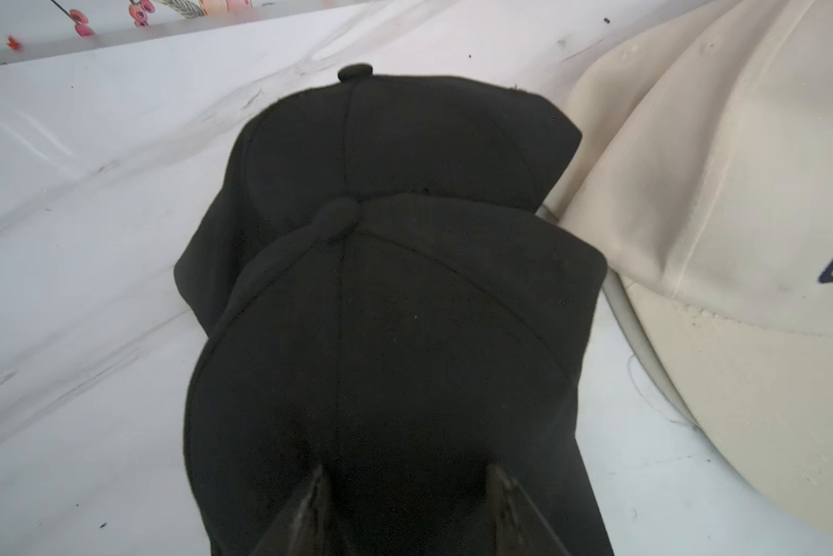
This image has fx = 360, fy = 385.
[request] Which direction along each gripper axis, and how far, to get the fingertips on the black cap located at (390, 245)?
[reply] left 0.6 centimetres / up 5.1 centimetres / forward 3.2 centimetres
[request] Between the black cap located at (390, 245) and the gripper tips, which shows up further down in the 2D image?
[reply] the gripper tips
